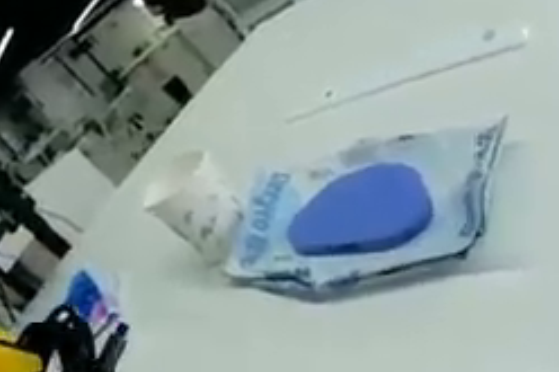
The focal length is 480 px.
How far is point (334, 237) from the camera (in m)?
0.304
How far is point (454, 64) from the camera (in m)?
0.366
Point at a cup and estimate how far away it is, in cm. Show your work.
Pixel: (190, 195)
Endpoints: (177, 233), (224, 178)
Size in the image = √((224 - 177)² + (233 - 178)²) = 72 px
True size ≈ 5.9 cm
Depth = focal length × true size / size in the image = 480 × 5.9 / 72 = 39.3 cm
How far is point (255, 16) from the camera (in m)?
2.919
